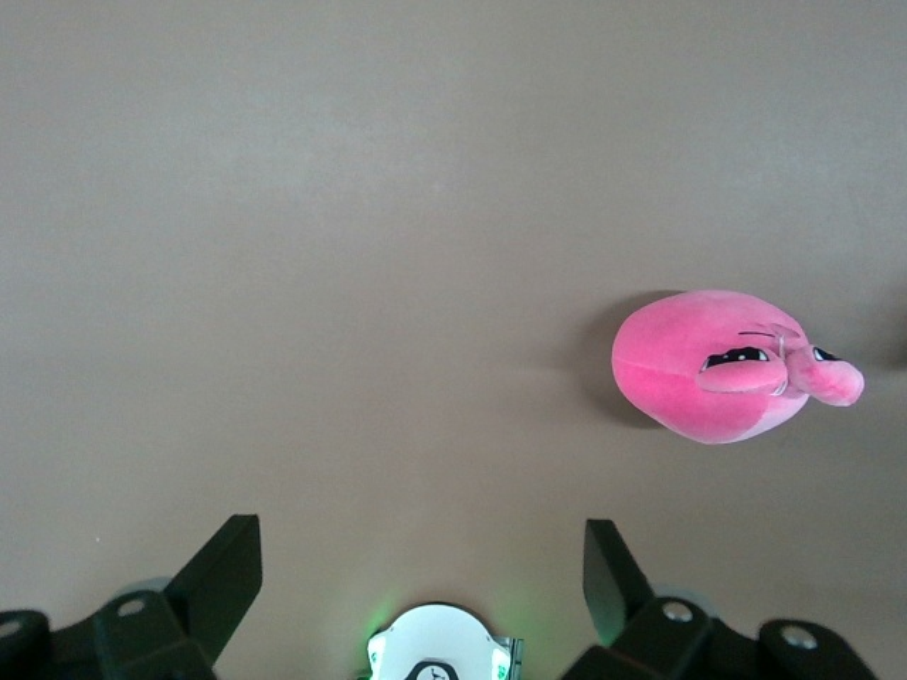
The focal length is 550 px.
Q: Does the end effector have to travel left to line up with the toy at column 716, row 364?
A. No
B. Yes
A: A
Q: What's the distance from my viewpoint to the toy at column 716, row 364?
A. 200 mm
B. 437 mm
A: B
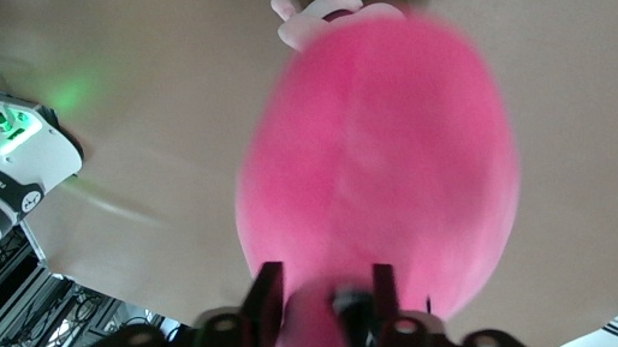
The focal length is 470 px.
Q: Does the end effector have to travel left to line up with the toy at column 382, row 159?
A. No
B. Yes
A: A
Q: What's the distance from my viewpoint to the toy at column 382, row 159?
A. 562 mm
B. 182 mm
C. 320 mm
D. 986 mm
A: B
